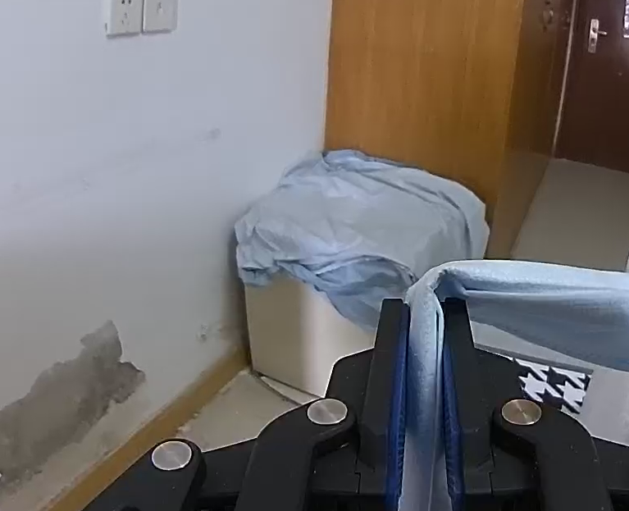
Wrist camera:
Input: Quick one: depth of the surface at (255, 217)? Tell me briefly.
Output: The camera is 1.30m from the surface at (255, 217).
Input: Please tell me the depth of the blue face mask seen at (549, 317) as seen from the camera. Tell me briefly.
Output: I'd say 0.11m.
Input: How far off is the surface at (531, 152) from whoever took this picture? Tell me briefly.
Output: About 2.02m from the camera.
Input: distance camera the surface at (606, 237)
Tell me briefly.
Output: Somewhere near 2.32m.
